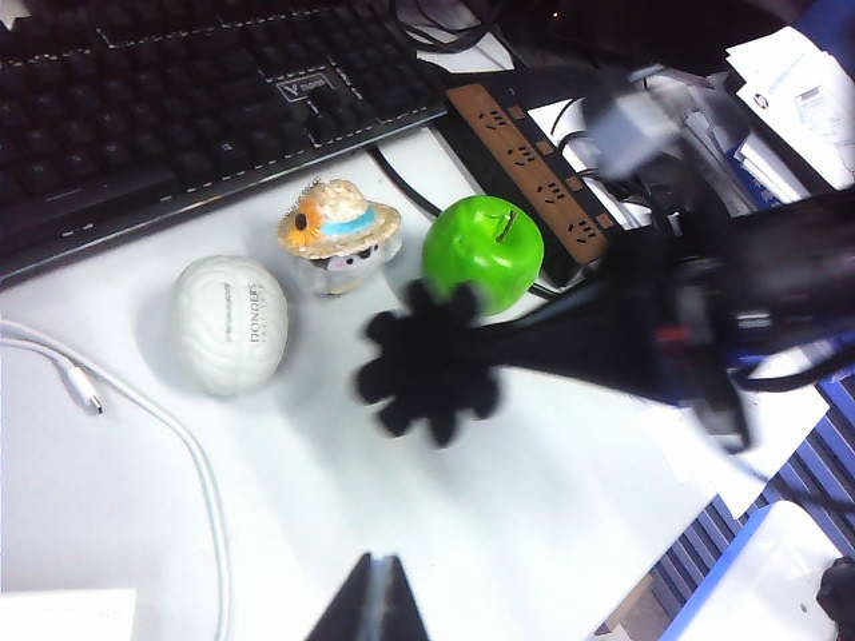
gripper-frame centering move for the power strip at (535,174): right: 84 mm, down: 56 mm
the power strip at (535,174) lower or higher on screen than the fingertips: higher
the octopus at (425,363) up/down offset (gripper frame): down: 79 mm
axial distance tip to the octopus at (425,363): 179 mm
